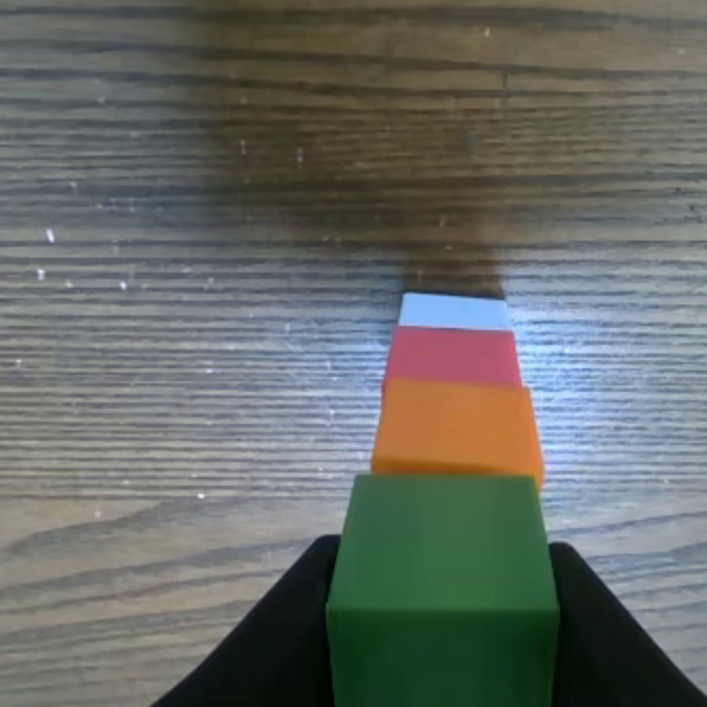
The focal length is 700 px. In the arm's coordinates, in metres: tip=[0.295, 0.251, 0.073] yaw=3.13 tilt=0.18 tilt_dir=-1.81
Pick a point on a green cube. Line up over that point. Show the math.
Green cube: at (439, 612)
Spot straight below the gripper: (446, 569)
Gap right in the picture ≈ 0.000 m
Gap up in the picture ≈ 0.007 m (measured parallel to the ground, though from here the point appears below the landing spot)
Picture right, in the arm's axes = (cos(yaw), sin(yaw)) = (cos(3.13), sin(3.13)) = (-1.000, 0.012)
Picture up, in the arm's axes = (-sin(yaw), cos(yaw)) = (-0.012, -1.000)
Move = gap right × picture right + gap up × picture up = 0.000 × (-1.000, 0.012) + 0.007 × (-0.012, -1.000) = (0.000, -0.007) m
Goal = tip + move = (0.295, 0.251) + (0.000, -0.007) = (0.295, 0.244) m
Length of the move = √(0.000² + (-0.007)²) = 0.007 m
Lined up already (within 0.02 m)? 0.007 < 0.02, so yes
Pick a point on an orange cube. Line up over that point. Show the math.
Orange cube: at (458, 429)
Spot straight below the gripper: (446, 569)
Gap right in the picture ≈ 0.002 m
Gap up in the picture ≈ 0.008 m
Picture right, in the arm's axes = (cos(yaw), sin(yaw)) = (cos(3.13), sin(3.13)) = (-1.000, 0.012)
Picture up, in the arm's axes = (-sin(yaw), cos(yaw)) = (-0.012, -1.000)
Move = gap right × picture right + gap up × picture up = 0.002 × (-1.000, 0.012) + 0.008 × (-0.012, -1.000) = (-0.002, -0.008) m
Goal = tip + move = (0.295, 0.251) + (-0.002, -0.008) = (0.293, 0.243) m
Length of the move = √((-0.002)² + (-0.008)²) = 0.008 m
Lined up already (within 0.02 m)? 0.008 < 0.02, so yes
